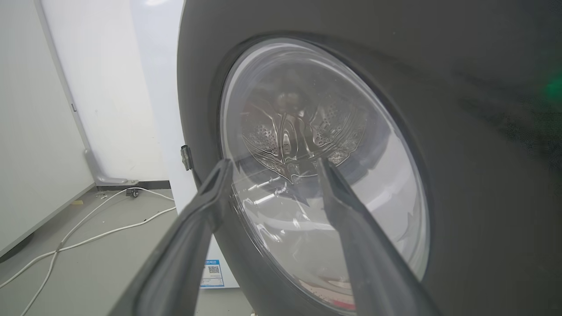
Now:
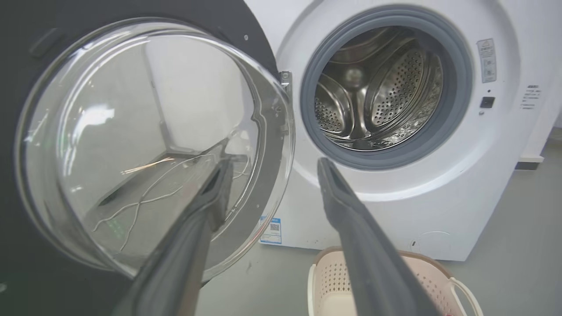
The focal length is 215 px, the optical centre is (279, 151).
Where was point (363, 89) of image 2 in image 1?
[301, 111]
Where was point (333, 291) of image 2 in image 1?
out of view
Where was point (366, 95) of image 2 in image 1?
[305, 117]
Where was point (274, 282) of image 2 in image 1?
out of view
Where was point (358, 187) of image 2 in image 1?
[298, 216]
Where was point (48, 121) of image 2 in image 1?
out of view
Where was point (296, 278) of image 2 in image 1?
out of view
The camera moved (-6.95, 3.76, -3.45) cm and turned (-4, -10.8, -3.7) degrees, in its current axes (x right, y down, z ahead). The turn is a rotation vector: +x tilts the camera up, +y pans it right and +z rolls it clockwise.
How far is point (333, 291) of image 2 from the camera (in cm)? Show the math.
In image 1: out of view, so can't triangulate
Depth ≈ 55.9 cm
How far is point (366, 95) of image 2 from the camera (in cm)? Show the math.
In image 1: (305, 117)
Lens distortion: small
With the camera's turn undone = (305, 117) rotated by (4, 10.8, 3.7) degrees = (351, 103)
Parallax in x = 351 − 366 = -15 px
Pixels from centre = 351 − 279 = 72 px
Depth = (focal length × move right − pixels from centre × move ahead) / parallax = (215 × (-6.95) − 72 × (-3.45)) / (-15) = (-1494.25 − (-248.4)) / (-15) = -1245.85 / (-15) = 83.1 cm
